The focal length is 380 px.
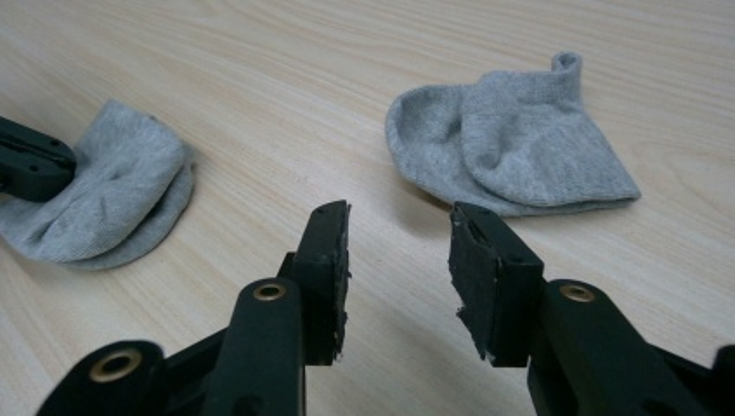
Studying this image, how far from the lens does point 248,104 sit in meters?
0.210

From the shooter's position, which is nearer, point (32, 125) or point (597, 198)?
point (597, 198)

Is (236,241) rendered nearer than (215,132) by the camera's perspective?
Yes

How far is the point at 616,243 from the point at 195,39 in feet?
0.893

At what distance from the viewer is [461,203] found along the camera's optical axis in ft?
0.310

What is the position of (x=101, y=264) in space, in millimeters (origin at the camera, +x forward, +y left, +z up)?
(156, 111, -24)

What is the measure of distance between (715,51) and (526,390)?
0.675 ft

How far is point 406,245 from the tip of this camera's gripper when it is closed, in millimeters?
40

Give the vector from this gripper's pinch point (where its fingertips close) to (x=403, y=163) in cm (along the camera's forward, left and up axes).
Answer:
(3.1, -0.5, 2.3)

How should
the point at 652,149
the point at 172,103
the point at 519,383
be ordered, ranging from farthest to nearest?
1. the point at 172,103
2. the point at 652,149
3. the point at 519,383

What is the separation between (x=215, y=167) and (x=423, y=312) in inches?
4.81

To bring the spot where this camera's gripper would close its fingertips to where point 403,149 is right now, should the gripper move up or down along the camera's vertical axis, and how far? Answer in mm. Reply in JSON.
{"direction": "up", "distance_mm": 29}

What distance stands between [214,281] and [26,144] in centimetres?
10.7

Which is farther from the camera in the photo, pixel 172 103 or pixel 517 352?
pixel 172 103

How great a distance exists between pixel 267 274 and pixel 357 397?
58 millimetres

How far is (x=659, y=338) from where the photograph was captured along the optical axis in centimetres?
12.2

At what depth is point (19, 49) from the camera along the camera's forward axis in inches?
10.73

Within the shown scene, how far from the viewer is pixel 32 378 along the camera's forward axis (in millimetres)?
137

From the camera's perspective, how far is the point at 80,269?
0.159 m

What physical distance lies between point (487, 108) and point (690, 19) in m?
0.154

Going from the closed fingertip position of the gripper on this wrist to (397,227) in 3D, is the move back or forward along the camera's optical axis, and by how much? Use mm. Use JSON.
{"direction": "forward", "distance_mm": 43}

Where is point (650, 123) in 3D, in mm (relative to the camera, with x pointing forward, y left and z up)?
(172, -131, 38)

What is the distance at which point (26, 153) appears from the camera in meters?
0.164

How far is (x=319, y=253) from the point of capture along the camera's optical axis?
7.3 centimetres

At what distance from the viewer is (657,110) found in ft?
0.578

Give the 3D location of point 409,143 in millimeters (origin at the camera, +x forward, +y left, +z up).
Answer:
(153, -17, 26)

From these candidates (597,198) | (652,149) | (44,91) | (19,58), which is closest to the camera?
(597,198)
